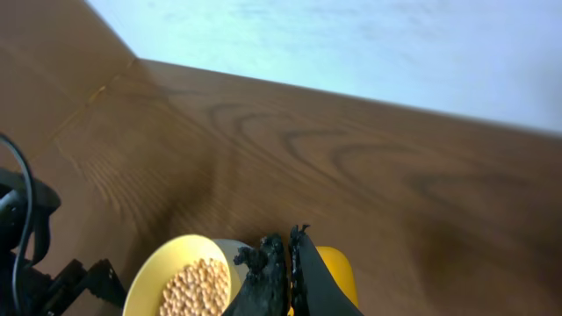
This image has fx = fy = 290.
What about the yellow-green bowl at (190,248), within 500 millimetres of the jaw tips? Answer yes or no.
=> Yes.
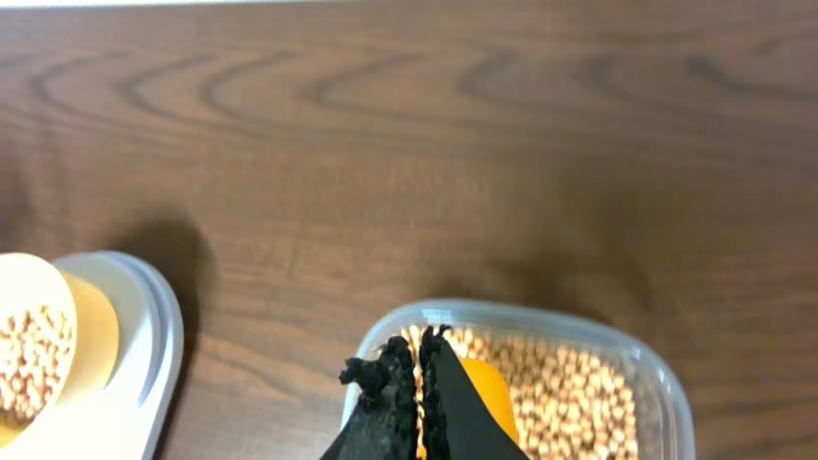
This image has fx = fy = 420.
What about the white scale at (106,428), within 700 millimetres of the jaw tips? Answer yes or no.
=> Yes.
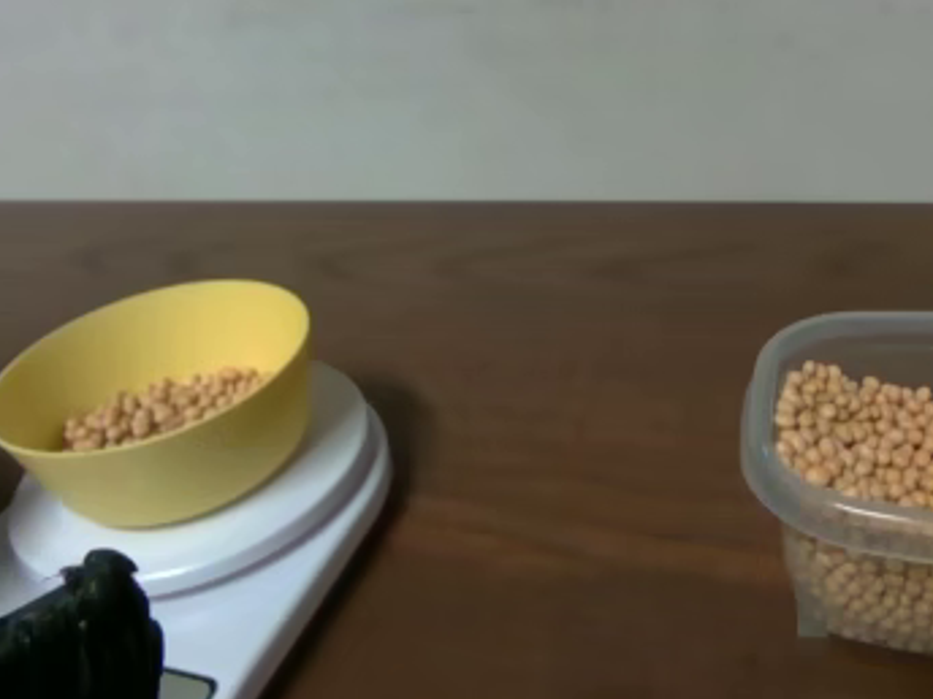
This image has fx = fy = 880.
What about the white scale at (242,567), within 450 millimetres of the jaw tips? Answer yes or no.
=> Yes.
